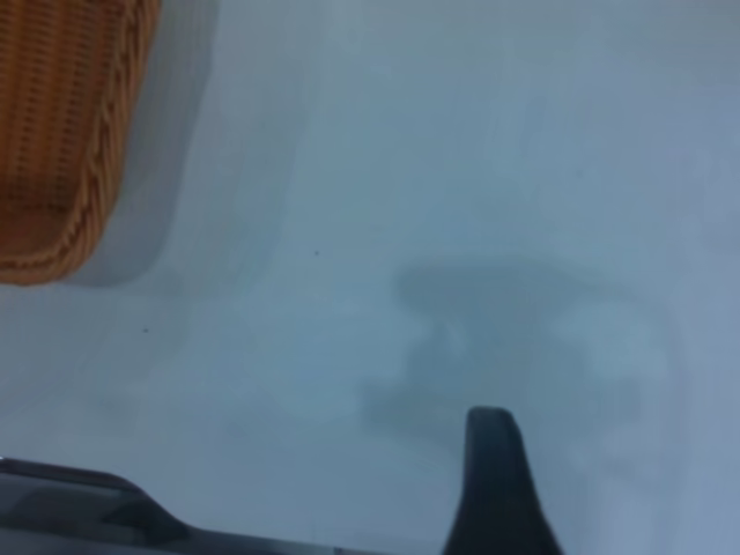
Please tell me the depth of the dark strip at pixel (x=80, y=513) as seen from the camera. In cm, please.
I'd say 41.8 centimeters.
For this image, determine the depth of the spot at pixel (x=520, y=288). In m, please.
Looks like 0.418 meters.
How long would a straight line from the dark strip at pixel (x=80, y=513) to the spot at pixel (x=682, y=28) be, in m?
They're about 0.457 meters apart.
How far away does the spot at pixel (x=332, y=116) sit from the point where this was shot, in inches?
The spot at pixel (x=332, y=116) sits about 16.6 inches away.
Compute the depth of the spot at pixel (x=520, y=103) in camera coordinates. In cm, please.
I'd say 42.0 centimeters.
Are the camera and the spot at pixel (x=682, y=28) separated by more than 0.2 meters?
yes
